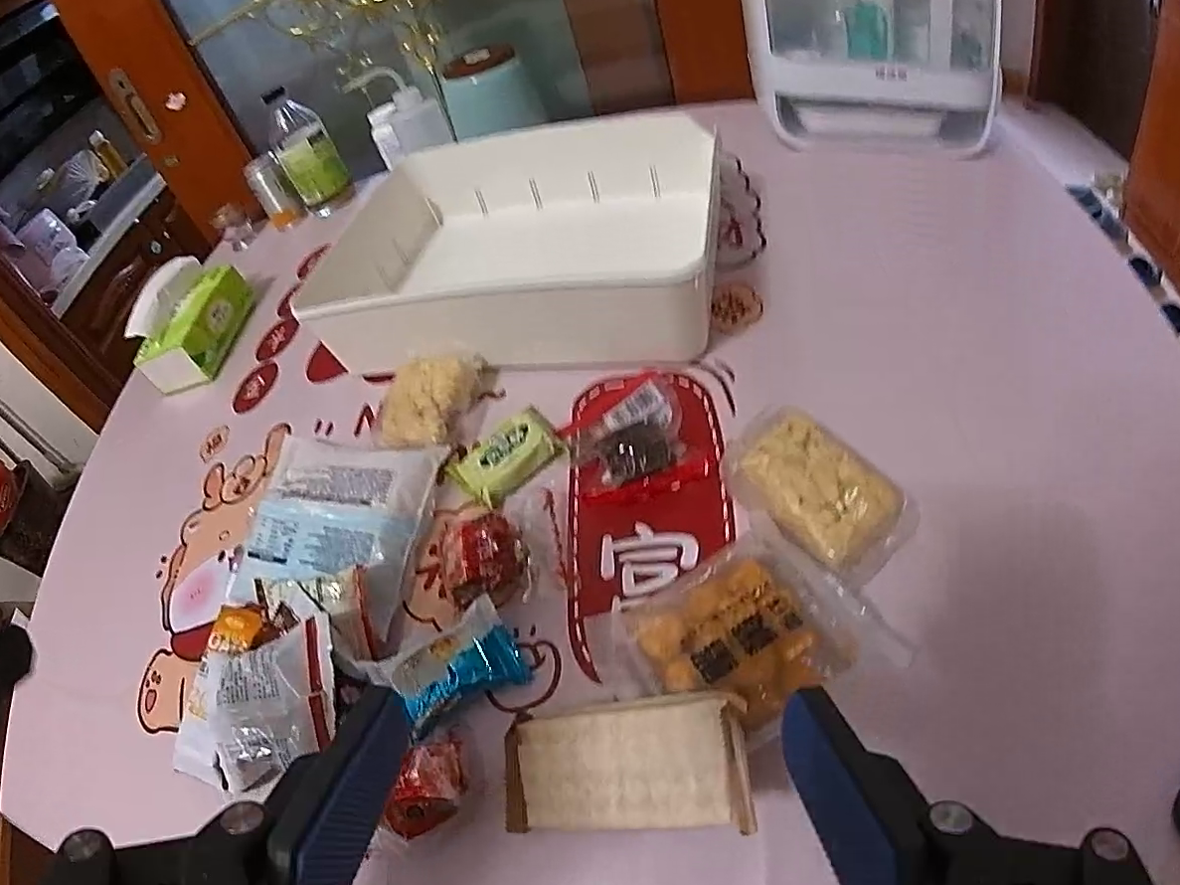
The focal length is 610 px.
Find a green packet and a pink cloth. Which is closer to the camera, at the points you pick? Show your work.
Green packet: pixel (523, 445), depth ≈ 37.6 cm
Pink cloth: pixel (1087, 590), depth ≈ 26.7 cm
Depths: 26.7 < 37.6
Answer: pink cloth
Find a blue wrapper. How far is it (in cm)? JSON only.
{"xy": [473, 656], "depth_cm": 31.2}
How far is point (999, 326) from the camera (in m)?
0.366
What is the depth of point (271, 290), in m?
0.612
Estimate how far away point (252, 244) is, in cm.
71.0
